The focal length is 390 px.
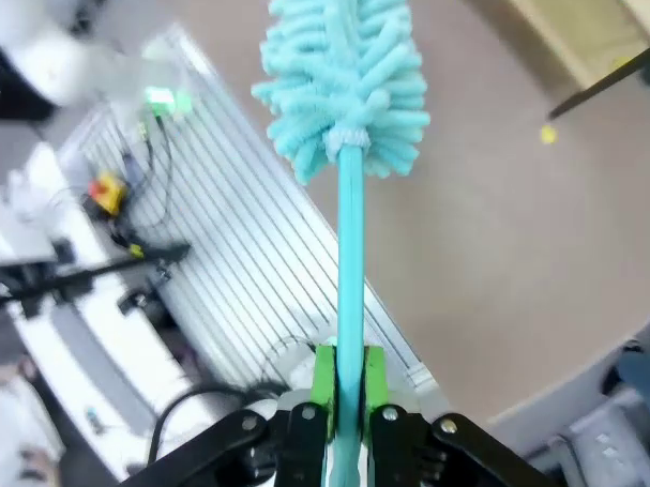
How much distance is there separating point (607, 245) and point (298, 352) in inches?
25.98

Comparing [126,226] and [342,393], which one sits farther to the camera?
[126,226]

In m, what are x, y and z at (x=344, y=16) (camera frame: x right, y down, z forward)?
(0.009, -0.099, 0.151)

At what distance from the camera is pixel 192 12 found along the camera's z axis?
665mm

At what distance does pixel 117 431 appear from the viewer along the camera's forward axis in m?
1.010

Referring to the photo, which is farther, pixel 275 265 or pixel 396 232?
pixel 275 265

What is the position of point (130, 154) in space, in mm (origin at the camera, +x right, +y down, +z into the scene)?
(-520, -241, 944)

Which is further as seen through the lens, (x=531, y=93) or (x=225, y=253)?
(x=225, y=253)

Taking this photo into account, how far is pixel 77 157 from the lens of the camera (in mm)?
1010

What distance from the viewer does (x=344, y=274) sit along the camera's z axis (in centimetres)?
15.0

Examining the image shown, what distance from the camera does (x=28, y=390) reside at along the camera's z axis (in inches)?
53.44

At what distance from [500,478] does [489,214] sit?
513 mm

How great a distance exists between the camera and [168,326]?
92.8 centimetres

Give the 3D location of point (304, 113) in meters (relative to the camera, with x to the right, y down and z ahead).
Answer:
(-0.008, -0.054, 0.158)

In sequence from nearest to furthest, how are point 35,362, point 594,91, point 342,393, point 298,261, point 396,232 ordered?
point 342,393
point 594,91
point 396,232
point 298,261
point 35,362

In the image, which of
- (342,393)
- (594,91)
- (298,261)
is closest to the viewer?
(342,393)

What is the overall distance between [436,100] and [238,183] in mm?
461

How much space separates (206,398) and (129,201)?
55.9cm

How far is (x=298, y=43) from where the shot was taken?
0.157 m

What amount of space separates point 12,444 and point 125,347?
1054 mm

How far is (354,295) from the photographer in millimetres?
148

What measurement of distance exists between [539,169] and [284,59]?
47.8 cm

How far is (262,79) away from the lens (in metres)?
0.628
